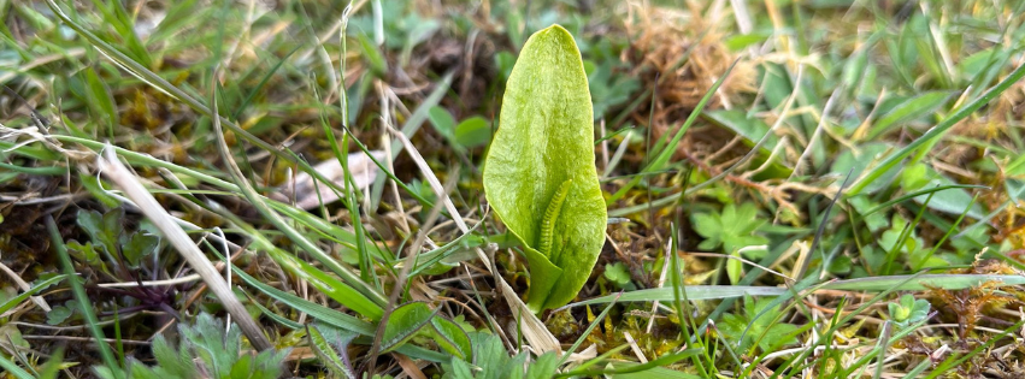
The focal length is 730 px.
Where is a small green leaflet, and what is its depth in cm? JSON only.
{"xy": [549, 167], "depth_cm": 16.9}
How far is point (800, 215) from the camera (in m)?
0.209
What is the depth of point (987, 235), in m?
0.200
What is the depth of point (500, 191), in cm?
16.3
